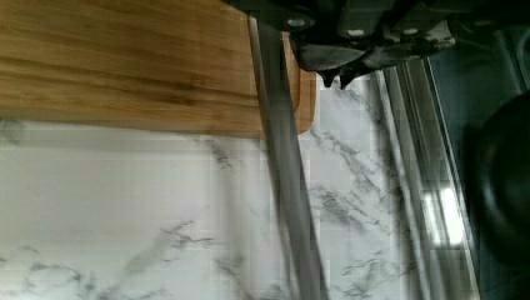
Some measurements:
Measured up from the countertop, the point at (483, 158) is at 2 inches.
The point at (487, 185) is 2 inches above the countertop.
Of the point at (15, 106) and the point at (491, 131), the point at (491, 131) is higher.
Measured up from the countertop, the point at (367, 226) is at 0 inches.
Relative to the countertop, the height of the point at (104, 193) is 0 inches.
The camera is 9 inches above the countertop.
